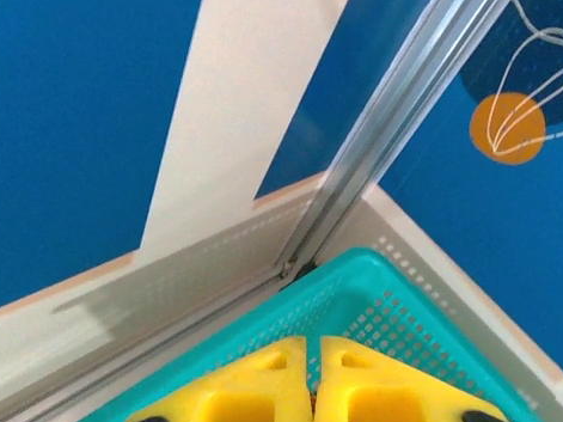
### Tell me how far into the scene the spot at <277, 358> sits, measured from the camera.
~0.084 m

### Tell me how far into the scene the spot at <37, 233> sits, measured from the camera.
~0.251 m

### Tell me how far into the scene the spot at <34, 411> sits, measured from the camera.
~0.387 m

### Tell me how far into the scene the spot at <56, 244> sits, measured from the camera.
~0.269 m

### Tell me how far into the scene the spot at <18, 343> sits, measured from the camera.
~0.324 m

